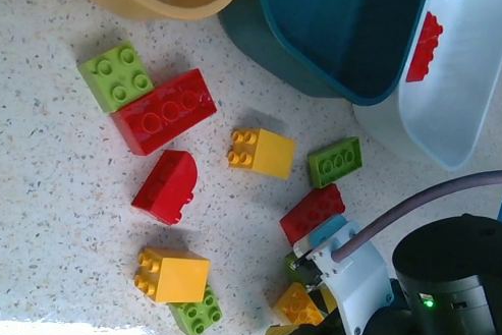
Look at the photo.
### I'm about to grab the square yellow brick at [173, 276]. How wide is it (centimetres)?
Roughly 4.9 centimetres.

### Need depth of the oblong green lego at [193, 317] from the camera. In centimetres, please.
Roughly 29.7 centimetres.

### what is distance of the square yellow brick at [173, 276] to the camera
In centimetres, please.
Roughly 27.1 centimetres.

